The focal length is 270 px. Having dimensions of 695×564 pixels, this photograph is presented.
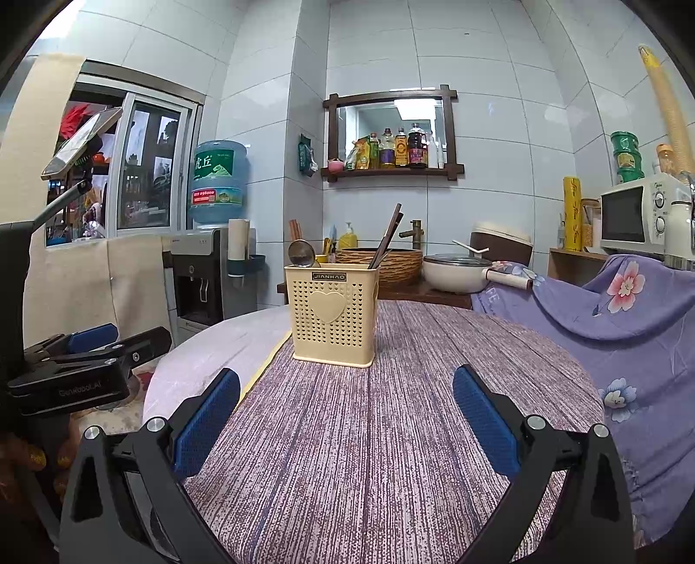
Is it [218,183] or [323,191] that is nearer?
[218,183]

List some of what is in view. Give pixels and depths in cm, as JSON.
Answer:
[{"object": "ladle", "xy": [301, 253], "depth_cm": 42.6}, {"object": "desk", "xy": [391, 434], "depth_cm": 25.4}]

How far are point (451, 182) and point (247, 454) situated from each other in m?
1.43

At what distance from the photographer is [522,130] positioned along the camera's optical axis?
3.393 feet

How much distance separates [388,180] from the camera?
1.36 meters

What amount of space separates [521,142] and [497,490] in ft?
5.15

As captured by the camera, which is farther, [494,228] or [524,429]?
[494,228]

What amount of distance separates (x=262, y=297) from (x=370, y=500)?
1.20 m

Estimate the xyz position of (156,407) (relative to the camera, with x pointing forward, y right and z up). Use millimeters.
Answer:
(259, -251, -151)

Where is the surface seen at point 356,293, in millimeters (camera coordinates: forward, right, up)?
(389, 13, -2)

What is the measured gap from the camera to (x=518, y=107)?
1.00m

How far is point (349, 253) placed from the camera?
41.99 inches

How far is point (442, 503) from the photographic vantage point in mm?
156

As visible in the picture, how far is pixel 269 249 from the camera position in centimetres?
121.4

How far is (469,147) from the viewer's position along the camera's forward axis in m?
1.17

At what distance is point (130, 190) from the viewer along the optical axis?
2.927 ft

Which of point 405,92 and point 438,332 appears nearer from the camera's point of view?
point 438,332

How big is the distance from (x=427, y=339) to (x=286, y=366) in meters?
0.28
